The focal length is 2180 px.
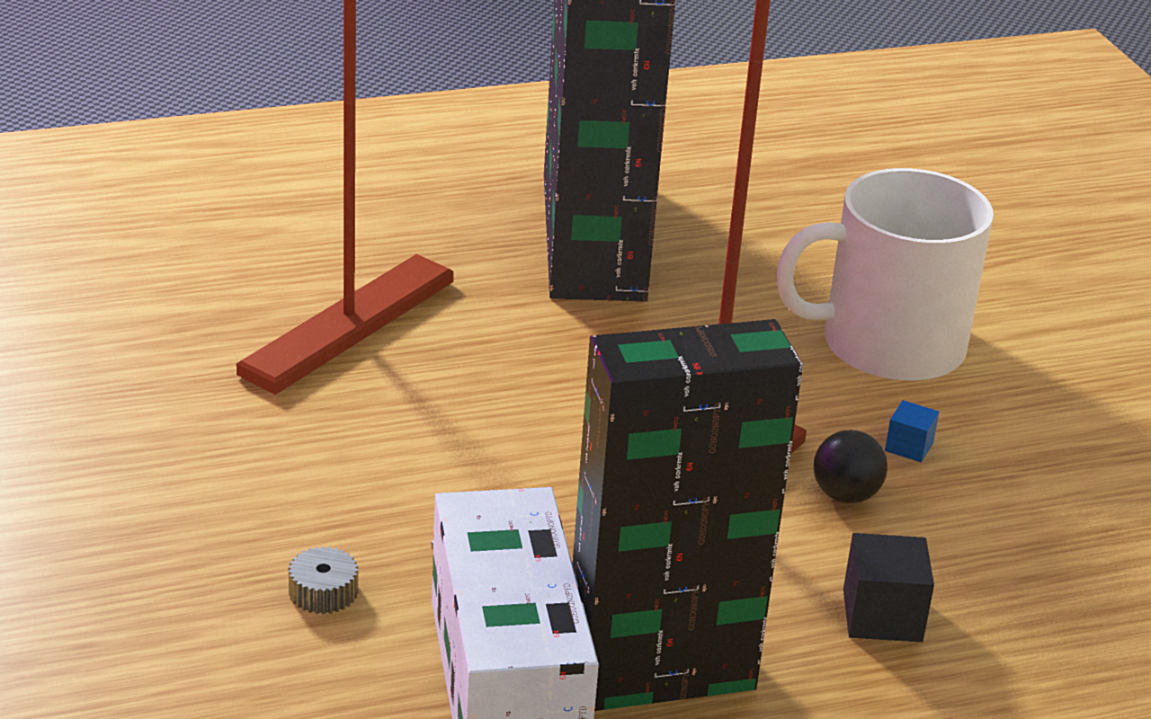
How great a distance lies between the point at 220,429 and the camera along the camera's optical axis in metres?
1.207

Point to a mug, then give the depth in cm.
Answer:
(896, 279), 125.1 cm

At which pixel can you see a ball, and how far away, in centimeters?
[850, 466], 116.0 centimeters

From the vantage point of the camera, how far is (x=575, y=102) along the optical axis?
126.3 cm

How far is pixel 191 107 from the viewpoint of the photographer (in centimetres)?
307.7

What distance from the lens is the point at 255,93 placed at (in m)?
3.124

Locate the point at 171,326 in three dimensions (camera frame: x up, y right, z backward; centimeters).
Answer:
(1.9, -23.8, -128.8)

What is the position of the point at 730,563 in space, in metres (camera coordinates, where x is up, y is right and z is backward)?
(-0.094, 0.071, -1.005)

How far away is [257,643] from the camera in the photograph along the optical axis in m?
1.063

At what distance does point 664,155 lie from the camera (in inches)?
58.99

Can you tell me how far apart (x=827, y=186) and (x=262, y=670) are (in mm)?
598

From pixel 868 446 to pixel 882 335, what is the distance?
126mm

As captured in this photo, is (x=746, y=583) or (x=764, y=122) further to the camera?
(x=764, y=122)

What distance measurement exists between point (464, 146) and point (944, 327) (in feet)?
1.269

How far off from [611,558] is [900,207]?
0.419 m

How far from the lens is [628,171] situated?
4.230 feet

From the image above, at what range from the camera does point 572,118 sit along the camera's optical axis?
1268mm

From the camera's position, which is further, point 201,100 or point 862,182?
point 201,100

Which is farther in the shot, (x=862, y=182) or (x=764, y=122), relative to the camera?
(x=764, y=122)
